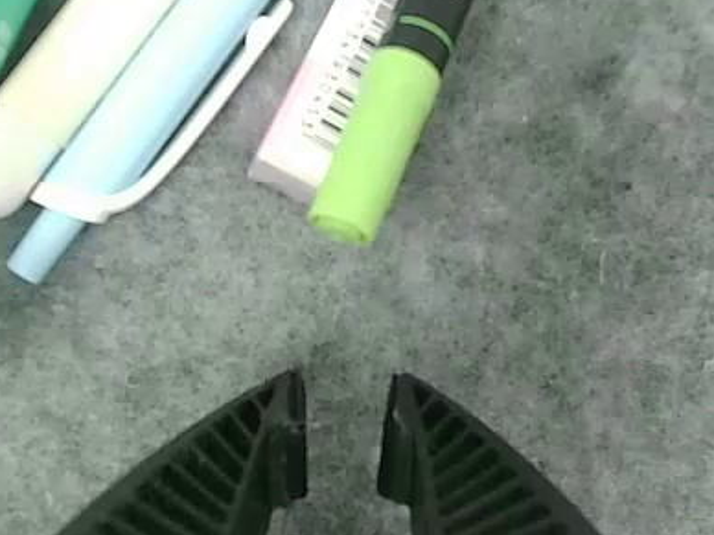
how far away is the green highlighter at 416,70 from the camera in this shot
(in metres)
Approximately 0.139 metres
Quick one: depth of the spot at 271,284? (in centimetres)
Approximately 14.8 centimetres
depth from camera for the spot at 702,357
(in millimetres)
Approximately 163 millimetres
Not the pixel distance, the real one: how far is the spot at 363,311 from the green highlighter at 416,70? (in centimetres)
Approximately 4.4 centimetres
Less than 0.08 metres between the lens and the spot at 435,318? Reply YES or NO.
NO
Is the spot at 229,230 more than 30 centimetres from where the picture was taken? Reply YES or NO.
NO
